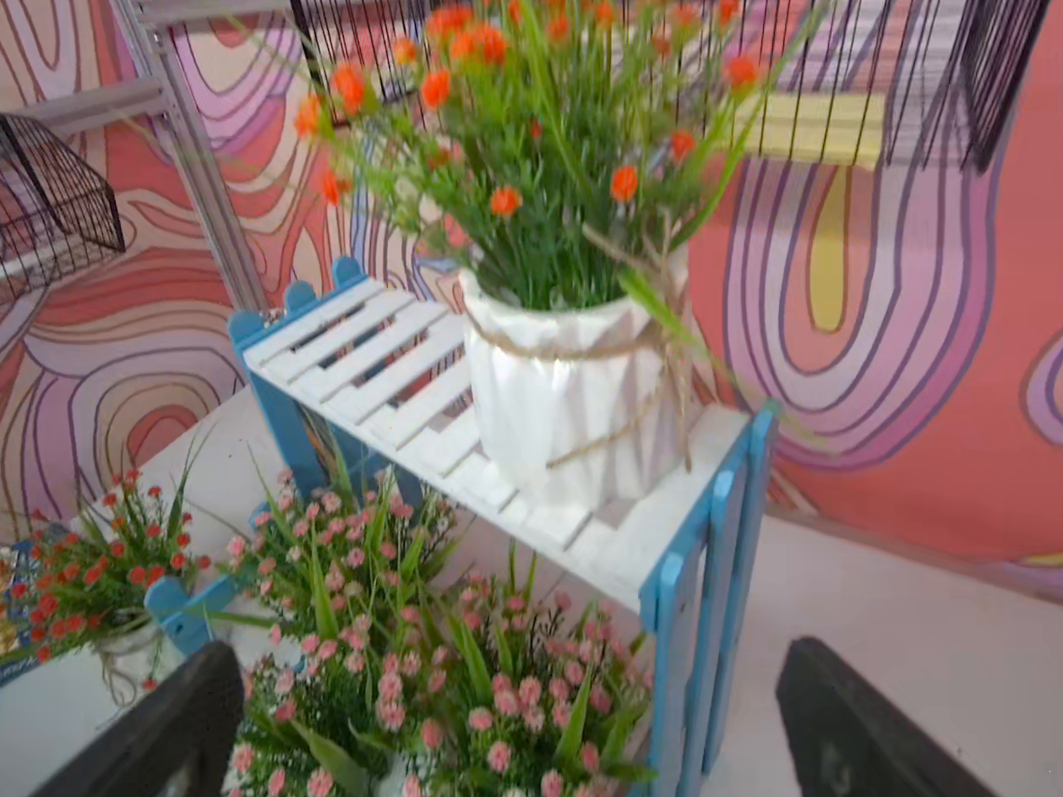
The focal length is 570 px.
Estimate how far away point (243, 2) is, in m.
0.580
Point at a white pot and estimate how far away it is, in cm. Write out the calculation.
Pixel: (552, 406)
Edges: (473, 394), (666, 379)
Apparent size = √((666 − 473)² + (394 − 379)²) = 194 px
True size ≈ 7.3 cm
Depth = focal length × true size ÷ apparent size = 570 × 7.3 ÷ 194 = 21.4 cm
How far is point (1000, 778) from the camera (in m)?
0.369
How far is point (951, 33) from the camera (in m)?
0.355
